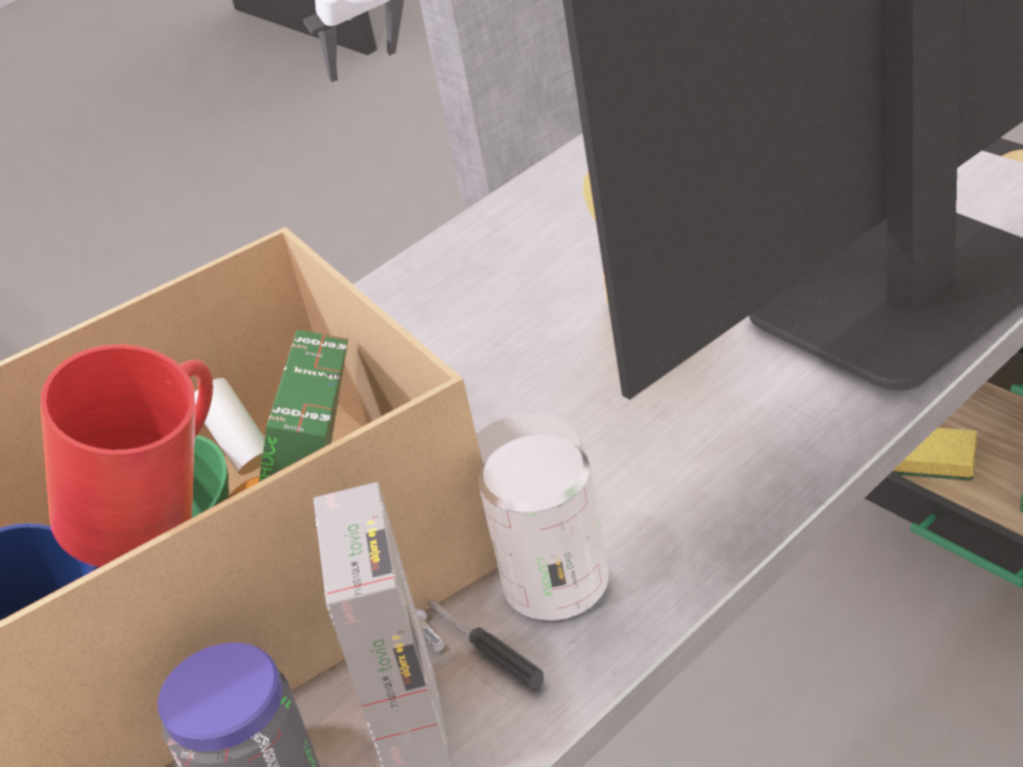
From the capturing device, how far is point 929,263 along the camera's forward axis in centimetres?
120.3

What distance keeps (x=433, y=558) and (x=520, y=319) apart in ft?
1.079

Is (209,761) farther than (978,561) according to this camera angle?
No

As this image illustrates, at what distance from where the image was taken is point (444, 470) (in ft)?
3.304

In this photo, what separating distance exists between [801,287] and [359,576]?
0.567 m

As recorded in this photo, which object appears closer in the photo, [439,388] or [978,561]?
[439,388]

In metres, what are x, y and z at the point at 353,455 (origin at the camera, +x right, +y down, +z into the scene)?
(-0.100, 0.046, 0.956)

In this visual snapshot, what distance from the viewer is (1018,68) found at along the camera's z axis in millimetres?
1225

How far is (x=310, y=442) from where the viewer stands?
974 millimetres

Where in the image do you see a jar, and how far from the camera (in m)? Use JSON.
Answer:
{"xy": [233, 711], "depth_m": 0.873}

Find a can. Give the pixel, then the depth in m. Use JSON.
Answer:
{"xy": [544, 526], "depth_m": 0.973}

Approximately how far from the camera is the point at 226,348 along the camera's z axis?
117.7 centimetres

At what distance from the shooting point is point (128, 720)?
0.953m

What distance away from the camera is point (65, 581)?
39.39 inches

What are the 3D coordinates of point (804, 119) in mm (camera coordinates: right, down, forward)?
(206, -186, 1067)

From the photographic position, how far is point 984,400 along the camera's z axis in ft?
6.807

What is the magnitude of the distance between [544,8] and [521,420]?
112.3 centimetres

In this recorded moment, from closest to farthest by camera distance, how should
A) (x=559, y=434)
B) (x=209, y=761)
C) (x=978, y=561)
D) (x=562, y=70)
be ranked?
1. (x=209, y=761)
2. (x=559, y=434)
3. (x=978, y=561)
4. (x=562, y=70)

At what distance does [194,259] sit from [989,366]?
2134mm
